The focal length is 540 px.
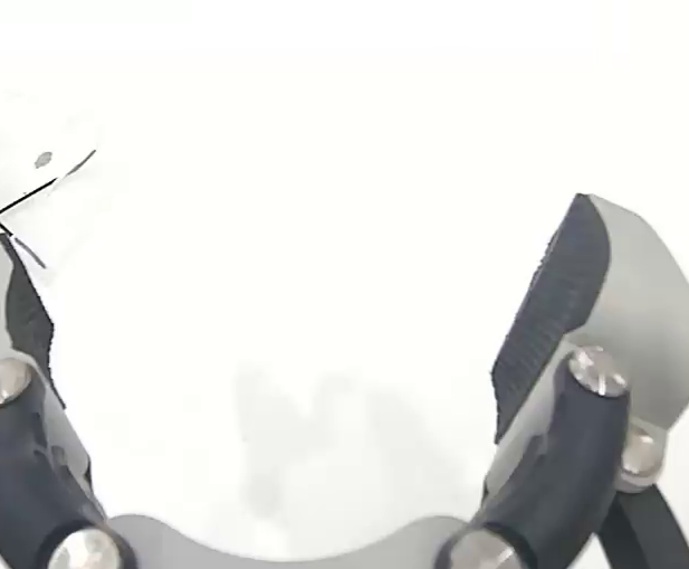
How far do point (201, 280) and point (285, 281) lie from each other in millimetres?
46

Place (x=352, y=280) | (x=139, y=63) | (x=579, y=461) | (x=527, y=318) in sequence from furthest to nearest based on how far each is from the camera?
(x=139, y=63), (x=352, y=280), (x=527, y=318), (x=579, y=461)

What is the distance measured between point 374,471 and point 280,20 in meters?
0.293

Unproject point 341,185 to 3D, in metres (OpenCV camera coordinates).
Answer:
(-0.004, -0.055, 0.312)

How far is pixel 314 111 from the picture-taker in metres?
0.334

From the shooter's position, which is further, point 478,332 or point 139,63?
point 139,63

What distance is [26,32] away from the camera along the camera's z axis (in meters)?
0.388

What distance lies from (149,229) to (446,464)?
198 millimetres

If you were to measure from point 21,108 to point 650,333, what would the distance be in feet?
1.353

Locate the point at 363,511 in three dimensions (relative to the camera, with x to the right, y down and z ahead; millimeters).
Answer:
(6, 93, 252)

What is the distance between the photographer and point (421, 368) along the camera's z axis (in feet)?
0.891

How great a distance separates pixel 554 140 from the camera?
0.309 meters

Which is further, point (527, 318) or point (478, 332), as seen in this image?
point (478, 332)

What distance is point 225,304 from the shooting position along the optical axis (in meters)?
0.291

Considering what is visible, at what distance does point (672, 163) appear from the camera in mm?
296

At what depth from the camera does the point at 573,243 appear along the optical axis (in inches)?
3.78

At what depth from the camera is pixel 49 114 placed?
35.5 centimetres

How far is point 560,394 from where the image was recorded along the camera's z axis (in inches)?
3.04

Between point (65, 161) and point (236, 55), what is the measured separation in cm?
13.5

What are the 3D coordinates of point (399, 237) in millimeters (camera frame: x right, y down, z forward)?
(27, -24, 297)

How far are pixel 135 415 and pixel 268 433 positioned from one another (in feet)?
0.217

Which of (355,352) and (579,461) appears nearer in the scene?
(579,461)

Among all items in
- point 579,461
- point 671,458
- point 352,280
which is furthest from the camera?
point 352,280
